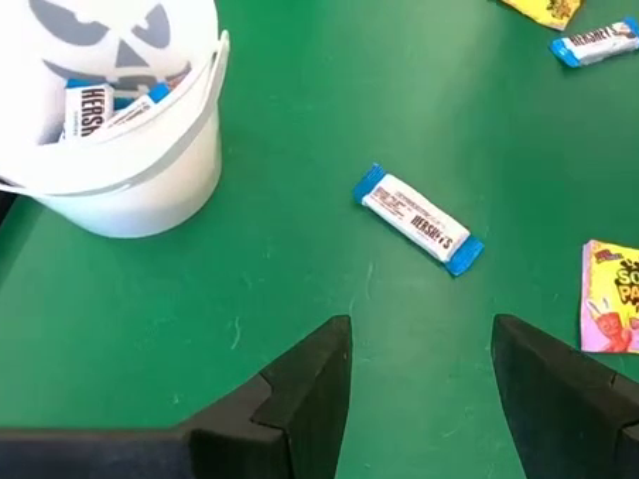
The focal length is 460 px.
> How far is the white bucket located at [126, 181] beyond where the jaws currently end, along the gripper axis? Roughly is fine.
0.12m
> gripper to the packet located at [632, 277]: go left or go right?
Right
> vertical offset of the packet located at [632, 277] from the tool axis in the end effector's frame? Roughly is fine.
Down: 0.06m
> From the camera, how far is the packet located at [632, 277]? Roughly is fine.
0.31m
